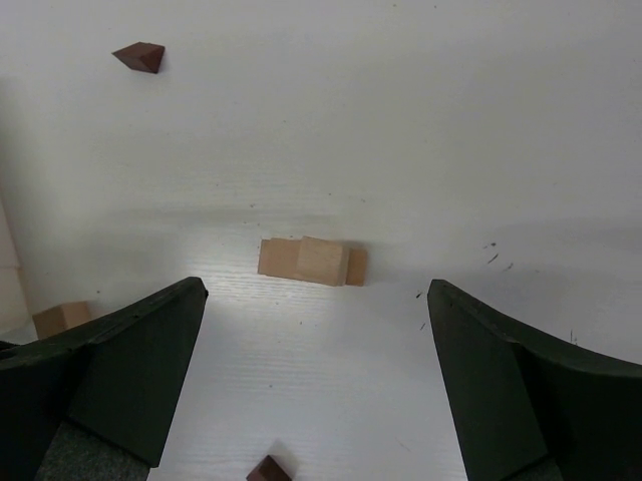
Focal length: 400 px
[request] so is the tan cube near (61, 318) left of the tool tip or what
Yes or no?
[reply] Yes.
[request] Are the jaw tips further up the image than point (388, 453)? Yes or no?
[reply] Yes.
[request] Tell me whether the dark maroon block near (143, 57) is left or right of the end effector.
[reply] left
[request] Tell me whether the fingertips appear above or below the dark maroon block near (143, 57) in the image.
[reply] Below.
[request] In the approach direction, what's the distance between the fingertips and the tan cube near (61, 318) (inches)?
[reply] 3.2
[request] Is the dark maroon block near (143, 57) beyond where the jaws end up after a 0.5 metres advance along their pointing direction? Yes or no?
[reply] No.
